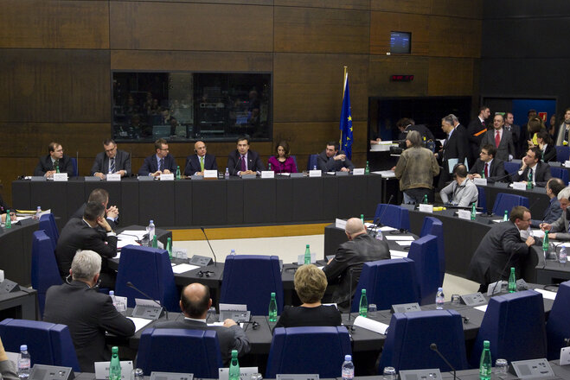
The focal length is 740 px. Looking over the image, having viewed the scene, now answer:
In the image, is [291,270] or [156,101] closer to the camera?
[291,270]

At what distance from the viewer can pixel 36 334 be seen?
398 centimetres

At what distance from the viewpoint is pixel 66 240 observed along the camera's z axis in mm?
6550

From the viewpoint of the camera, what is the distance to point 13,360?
3836 mm

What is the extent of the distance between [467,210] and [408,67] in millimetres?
5165

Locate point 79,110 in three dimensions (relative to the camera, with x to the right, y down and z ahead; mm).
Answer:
(-3198, -1243, 11504)

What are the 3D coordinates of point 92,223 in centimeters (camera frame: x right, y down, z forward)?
(-170, 30, 658)

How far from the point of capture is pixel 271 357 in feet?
13.2

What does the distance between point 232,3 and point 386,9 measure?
2.78 meters

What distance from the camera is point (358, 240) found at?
601 cm

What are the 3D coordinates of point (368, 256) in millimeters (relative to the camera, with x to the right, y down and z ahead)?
(660, 533, 5894)

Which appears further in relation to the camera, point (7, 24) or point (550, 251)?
point (7, 24)

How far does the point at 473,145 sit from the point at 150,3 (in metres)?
5.94

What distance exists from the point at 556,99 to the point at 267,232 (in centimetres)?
663

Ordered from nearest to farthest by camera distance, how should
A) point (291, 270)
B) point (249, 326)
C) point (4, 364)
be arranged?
point (4, 364) < point (249, 326) < point (291, 270)

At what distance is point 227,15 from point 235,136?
6.38 feet

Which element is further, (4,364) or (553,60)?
(553,60)

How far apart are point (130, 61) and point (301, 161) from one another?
10.7ft

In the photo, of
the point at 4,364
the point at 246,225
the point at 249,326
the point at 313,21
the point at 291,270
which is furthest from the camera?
the point at 313,21

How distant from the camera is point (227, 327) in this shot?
4.34 m

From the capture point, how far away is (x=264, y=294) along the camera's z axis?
5758 millimetres

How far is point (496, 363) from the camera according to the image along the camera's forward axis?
4038 mm

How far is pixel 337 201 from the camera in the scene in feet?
34.8
